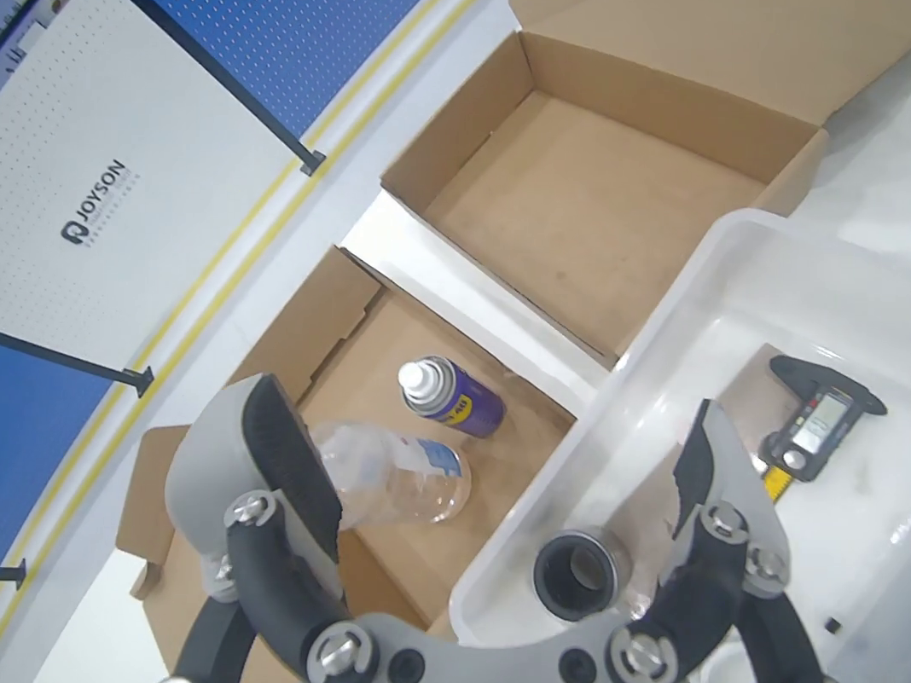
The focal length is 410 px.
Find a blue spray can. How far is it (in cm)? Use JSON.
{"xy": [452, 399], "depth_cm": 27.8}
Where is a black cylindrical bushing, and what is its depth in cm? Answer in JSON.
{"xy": [579, 574], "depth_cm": 28.2}
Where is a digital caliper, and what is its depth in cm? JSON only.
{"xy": [816, 428], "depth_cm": 25.3}
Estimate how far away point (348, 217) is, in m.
1.906
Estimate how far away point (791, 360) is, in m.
0.275
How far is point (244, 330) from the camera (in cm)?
195.6
